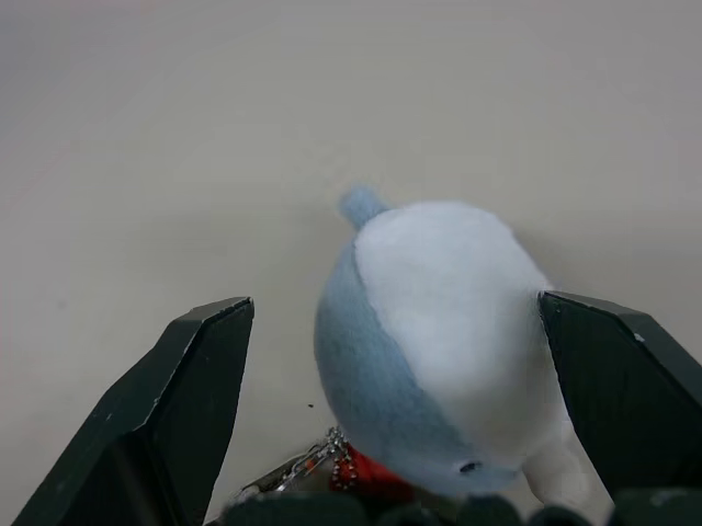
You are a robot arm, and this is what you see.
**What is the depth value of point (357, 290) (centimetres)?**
Looks like 9.7 cm.

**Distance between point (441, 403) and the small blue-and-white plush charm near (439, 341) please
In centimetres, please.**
It comes to 1.3 cm.

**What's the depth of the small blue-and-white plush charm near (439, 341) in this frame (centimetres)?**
Approximately 9.1 cm.

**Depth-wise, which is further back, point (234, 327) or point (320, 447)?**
It would be point (320, 447).

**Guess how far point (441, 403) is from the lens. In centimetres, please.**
About 8.7 cm from the camera.

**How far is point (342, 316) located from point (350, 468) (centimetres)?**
approx 6.1 cm

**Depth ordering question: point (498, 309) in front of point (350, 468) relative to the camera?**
Yes

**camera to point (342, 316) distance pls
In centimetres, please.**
The camera is 9.8 cm from point (342, 316).

